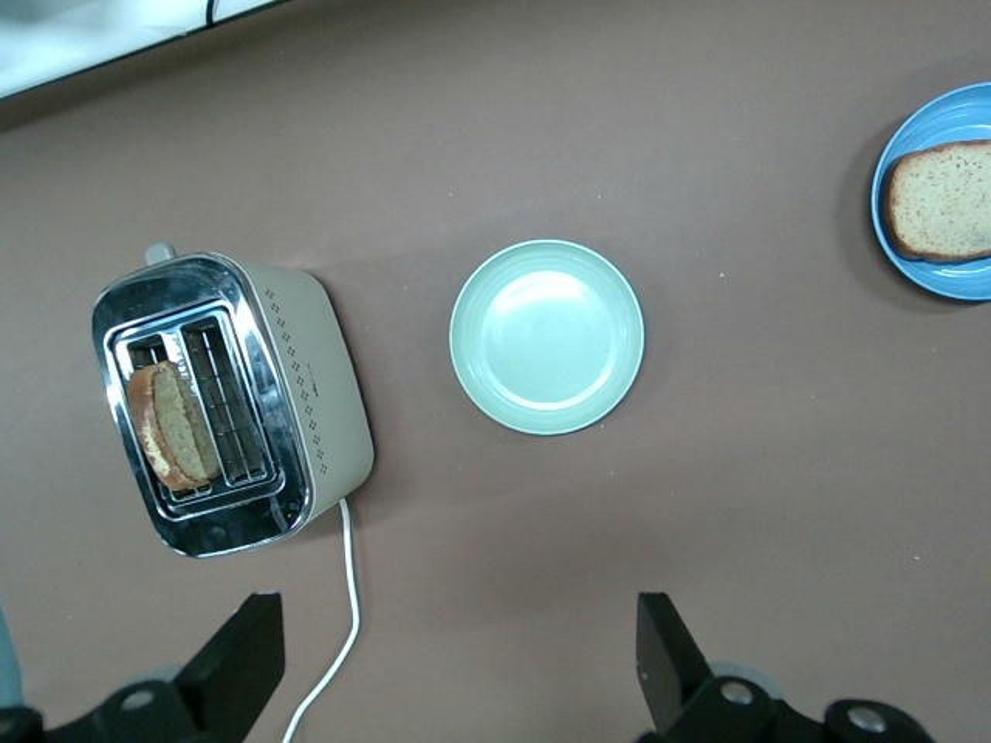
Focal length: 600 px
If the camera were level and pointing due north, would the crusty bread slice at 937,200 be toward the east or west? east
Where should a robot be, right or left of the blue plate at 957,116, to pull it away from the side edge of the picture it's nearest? left
